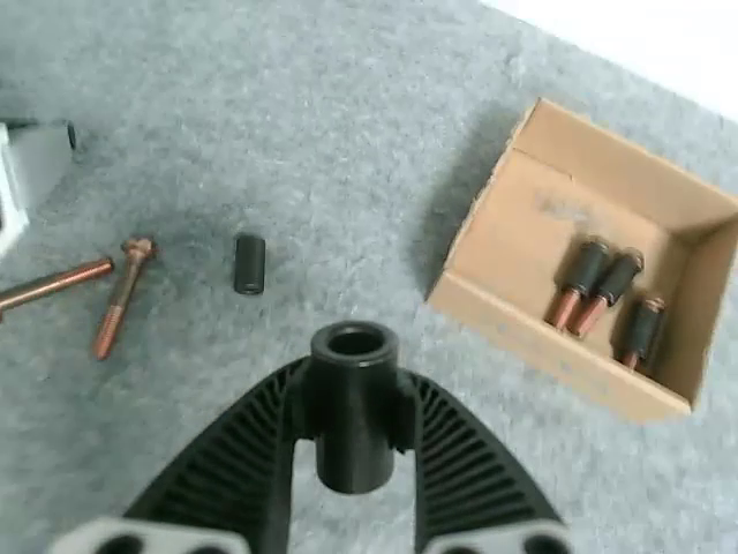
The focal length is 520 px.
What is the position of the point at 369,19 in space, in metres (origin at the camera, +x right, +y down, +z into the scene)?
(-0.011, -0.212, 0.429)

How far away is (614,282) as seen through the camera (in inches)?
13.45

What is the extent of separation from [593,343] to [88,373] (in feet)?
0.997

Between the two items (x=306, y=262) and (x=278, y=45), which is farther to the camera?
(x=278, y=45)

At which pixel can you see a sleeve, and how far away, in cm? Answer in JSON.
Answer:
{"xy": [352, 346], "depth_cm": 11.9}

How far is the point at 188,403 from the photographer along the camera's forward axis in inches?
11.41

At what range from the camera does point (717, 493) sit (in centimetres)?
31.1

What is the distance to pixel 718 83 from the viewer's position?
42.4 centimetres

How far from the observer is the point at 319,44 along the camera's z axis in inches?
16.16

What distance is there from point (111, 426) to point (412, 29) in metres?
0.364

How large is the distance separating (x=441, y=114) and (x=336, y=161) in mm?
94

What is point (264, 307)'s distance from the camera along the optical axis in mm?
319

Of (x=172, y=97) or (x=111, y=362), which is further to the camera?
(x=172, y=97)

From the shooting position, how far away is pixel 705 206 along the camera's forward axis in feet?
1.146

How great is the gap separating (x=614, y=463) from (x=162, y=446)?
25.7cm

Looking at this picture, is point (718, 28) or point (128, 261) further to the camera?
point (718, 28)

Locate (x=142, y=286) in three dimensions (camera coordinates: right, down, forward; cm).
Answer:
(-14.5, 0.5, 31.3)

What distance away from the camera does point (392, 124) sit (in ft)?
1.278
